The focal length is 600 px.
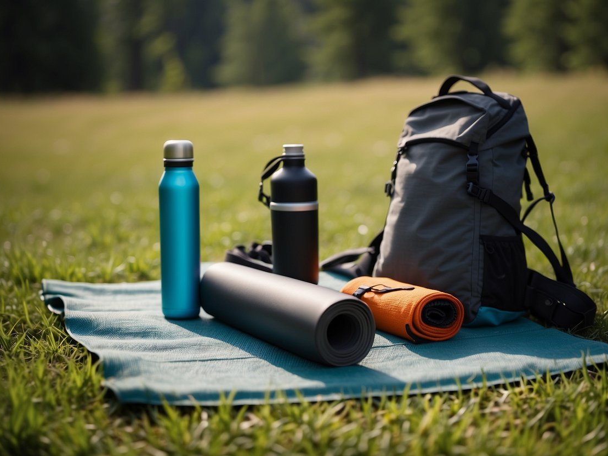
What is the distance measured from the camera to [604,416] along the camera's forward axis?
192 cm

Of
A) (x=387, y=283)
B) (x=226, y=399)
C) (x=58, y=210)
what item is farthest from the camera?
(x=58, y=210)

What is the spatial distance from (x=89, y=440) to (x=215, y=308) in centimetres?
119

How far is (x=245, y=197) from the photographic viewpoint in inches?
301

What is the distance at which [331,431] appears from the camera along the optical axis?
6.16 ft

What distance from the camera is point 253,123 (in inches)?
665

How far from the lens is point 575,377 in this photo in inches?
90.8

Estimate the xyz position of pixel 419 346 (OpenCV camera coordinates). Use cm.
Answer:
(51, 53, 269)

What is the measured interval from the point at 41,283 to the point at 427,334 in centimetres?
245

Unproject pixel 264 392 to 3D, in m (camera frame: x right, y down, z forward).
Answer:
(-0.14, 0.57, 2.09)

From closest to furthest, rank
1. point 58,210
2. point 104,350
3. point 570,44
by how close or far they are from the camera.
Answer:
point 104,350 → point 58,210 → point 570,44

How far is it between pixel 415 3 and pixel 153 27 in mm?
19211

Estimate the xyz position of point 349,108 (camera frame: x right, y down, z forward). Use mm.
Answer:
(1306, -3420, 17282)

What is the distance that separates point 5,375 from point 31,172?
1206 centimetres

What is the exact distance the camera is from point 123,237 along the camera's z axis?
544 cm

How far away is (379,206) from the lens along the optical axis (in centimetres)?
660

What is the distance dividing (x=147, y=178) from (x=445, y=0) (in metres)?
32.3

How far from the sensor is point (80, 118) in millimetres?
20787

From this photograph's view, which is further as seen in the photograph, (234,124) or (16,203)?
(234,124)

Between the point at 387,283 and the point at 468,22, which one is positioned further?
the point at 468,22

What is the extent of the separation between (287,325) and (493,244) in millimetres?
1169

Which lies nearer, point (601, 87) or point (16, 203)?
point (16, 203)

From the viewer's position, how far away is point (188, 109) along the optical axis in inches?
810
